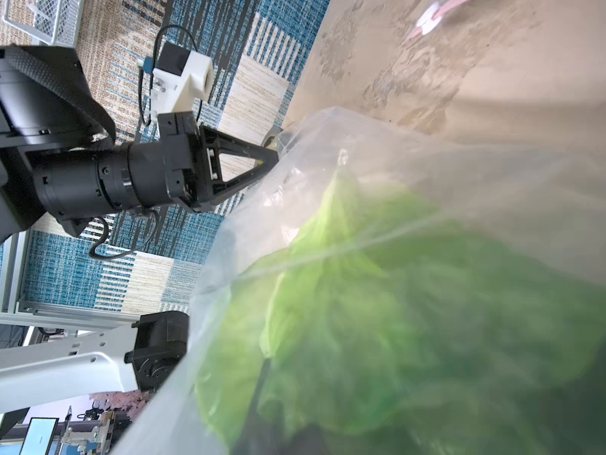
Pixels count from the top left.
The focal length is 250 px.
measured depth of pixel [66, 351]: 0.277 meters
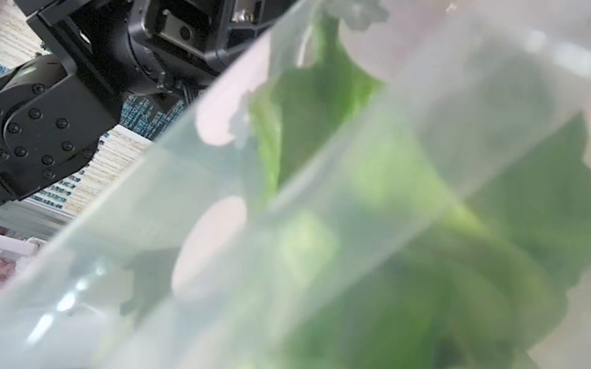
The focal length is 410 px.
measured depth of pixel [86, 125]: 0.247 meters
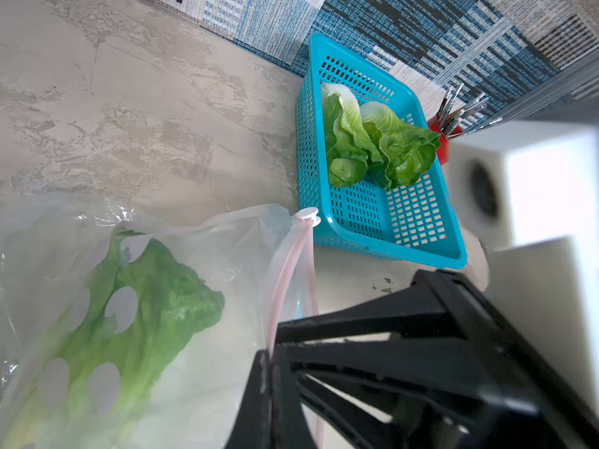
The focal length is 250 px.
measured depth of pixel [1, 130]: 0.222 meters
